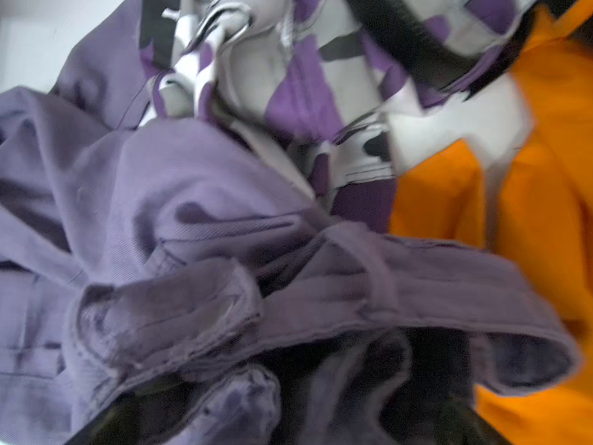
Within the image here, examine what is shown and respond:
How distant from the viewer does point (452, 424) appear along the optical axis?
0.280ft

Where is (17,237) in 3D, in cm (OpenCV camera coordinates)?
(-23.6, 1.2, 24.7)

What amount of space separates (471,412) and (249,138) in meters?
0.19

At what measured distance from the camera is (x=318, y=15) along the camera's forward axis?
241 mm

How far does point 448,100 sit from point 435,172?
2.78 inches

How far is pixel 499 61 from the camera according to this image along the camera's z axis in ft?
0.73

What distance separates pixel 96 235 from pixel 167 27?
174 millimetres

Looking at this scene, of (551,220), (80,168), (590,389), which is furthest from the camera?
(80,168)

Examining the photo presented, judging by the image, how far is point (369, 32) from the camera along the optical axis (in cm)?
22.4

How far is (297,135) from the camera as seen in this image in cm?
23.2

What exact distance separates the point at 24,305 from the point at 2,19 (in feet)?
1.26

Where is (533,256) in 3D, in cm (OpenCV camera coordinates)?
(14.3, 2.0, 18.6)

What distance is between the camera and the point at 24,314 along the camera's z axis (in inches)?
9.97

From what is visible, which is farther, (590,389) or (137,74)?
(137,74)

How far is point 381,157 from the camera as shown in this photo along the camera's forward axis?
0.25m

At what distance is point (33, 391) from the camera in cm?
23.1

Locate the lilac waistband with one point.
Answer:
(325, 298)

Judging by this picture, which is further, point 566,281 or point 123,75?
point 123,75
